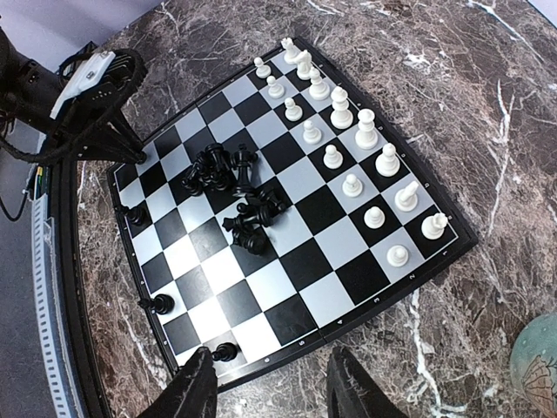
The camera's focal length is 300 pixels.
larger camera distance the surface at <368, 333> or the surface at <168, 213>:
surface at <168, 213>
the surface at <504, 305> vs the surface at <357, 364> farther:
surface at <504, 305>
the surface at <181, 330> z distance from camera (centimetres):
24.3
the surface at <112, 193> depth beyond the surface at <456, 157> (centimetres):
8.7
